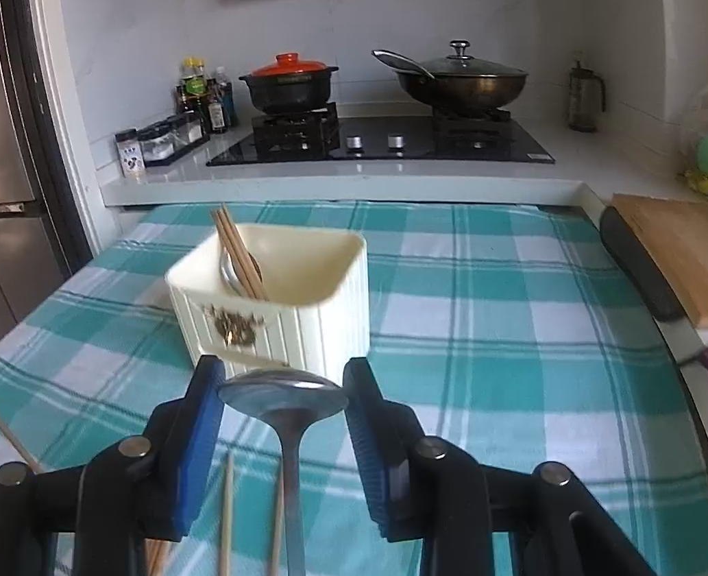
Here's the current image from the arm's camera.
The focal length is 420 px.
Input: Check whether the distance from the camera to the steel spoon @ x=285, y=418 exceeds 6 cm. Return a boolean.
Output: true
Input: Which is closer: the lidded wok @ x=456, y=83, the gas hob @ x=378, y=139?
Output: lidded wok
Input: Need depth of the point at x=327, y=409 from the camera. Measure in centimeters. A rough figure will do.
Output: 13
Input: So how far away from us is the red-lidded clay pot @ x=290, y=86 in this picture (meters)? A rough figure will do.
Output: 0.90
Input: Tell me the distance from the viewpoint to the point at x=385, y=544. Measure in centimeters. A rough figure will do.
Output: 27
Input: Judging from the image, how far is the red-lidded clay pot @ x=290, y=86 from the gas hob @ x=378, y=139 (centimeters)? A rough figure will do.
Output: 24
